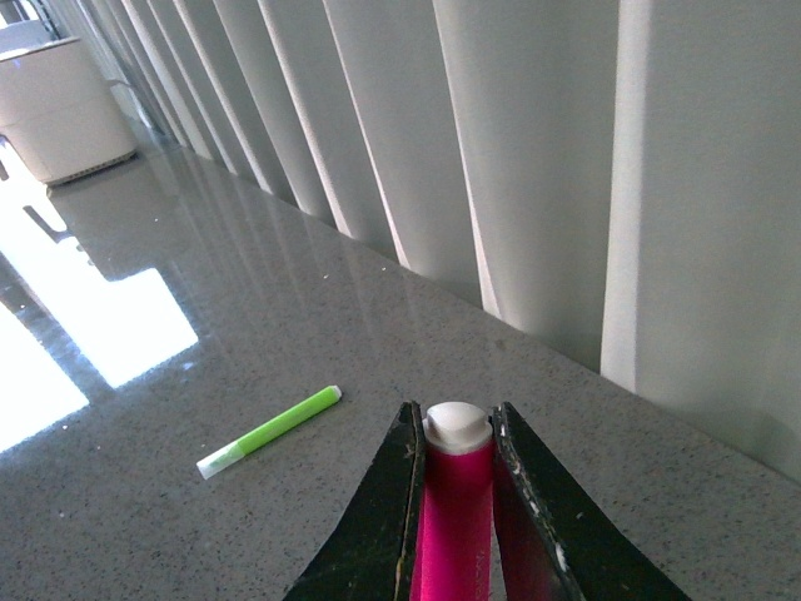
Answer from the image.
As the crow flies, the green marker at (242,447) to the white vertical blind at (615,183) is 352 mm.
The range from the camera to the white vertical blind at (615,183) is 303 mm.
